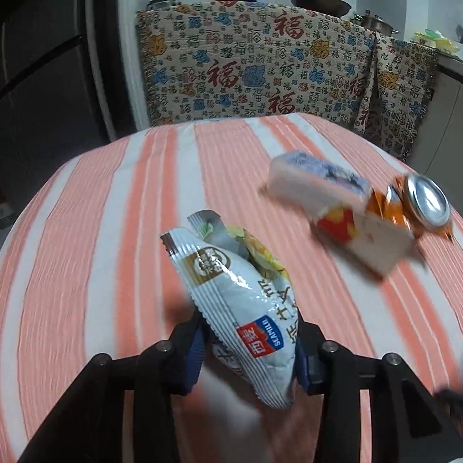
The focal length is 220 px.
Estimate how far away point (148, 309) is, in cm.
13.4
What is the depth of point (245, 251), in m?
0.105
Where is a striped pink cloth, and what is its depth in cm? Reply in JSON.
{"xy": [84, 280], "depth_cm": 14.3}
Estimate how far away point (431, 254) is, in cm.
16.9
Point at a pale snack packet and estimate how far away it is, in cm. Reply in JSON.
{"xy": [238, 286], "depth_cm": 8.3}
